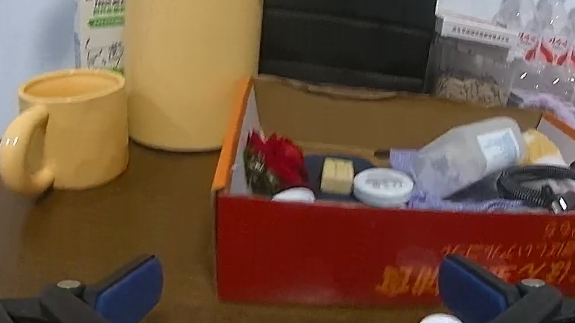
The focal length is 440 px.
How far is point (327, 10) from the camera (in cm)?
50.4
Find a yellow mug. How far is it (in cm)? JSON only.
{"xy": [71, 128], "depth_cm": 29.4}
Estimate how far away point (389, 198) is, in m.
0.275
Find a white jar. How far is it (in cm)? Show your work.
Location: (382, 185)
Opposite edges: (353, 185), (413, 190)
Apparent size = √((413 - 353)² + (190 - 185)²) = 60 px
Real size ≈ 4.0 cm
Distance from the camera = focal length × real size / apparent size = 440 × 4.0 / 60 = 29.3 cm
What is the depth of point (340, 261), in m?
0.216
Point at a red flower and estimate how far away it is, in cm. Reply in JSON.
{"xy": [272, 158], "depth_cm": 28.3}
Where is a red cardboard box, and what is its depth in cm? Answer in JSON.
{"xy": [362, 251], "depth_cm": 21.3}
